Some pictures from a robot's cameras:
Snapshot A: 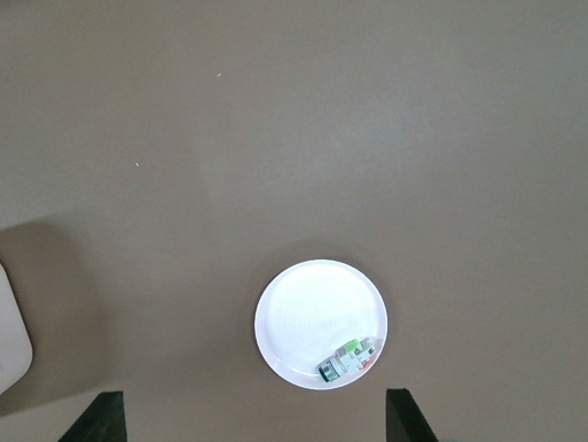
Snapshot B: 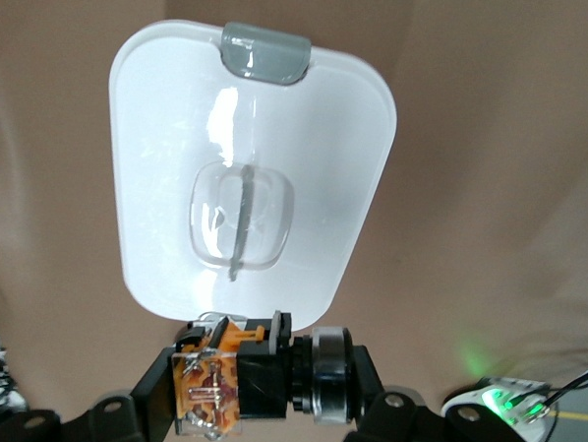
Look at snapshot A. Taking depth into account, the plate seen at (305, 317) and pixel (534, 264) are 33.4 cm apart.
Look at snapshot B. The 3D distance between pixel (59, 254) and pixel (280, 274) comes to 40.6 cm.
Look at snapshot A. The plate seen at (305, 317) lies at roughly 62.6 cm from the camera.
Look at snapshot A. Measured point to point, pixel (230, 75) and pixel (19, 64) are 29.4 cm apart.
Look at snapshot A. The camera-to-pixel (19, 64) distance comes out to 61.0 cm.
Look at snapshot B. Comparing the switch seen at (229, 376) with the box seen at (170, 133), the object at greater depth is the box.
